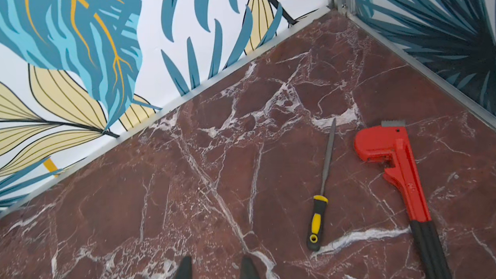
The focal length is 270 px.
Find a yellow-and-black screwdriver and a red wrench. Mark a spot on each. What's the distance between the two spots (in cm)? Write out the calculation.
Yellow-and-black screwdriver: pixel (321, 202), depth ≈ 33.5 cm
Red wrench: pixel (383, 145), depth ≈ 33.2 cm
Difference across the image ≈ 10.0 cm
Depth difference = 33.5 - 33.2 = 0.3 cm
Distance = √(difference across the image² + depth difference²) = √(10.0² + 0.3²) = 10.0 cm
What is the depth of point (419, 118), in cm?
35.0
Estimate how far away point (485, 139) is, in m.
0.310
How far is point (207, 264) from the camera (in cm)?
36.4
